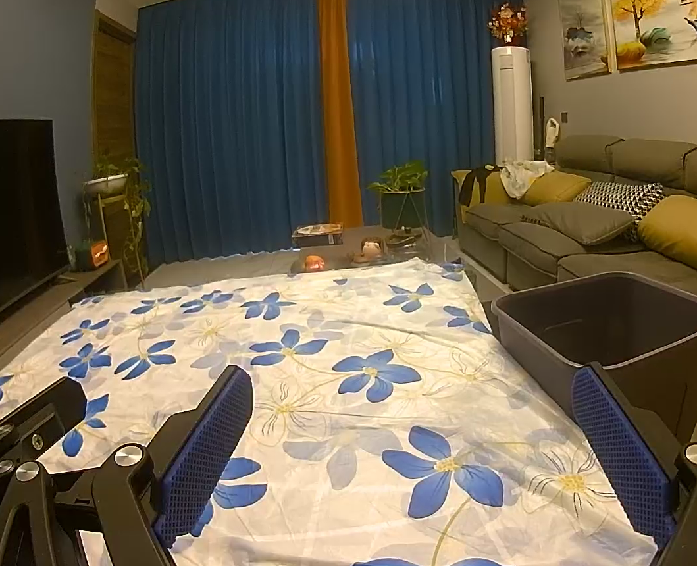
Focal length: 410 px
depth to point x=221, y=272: 3.08 m.
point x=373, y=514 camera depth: 0.26 m.
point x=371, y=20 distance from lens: 2.96 m.
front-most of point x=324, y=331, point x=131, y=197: Point x=324, y=331.
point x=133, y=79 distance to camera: 2.95 m.
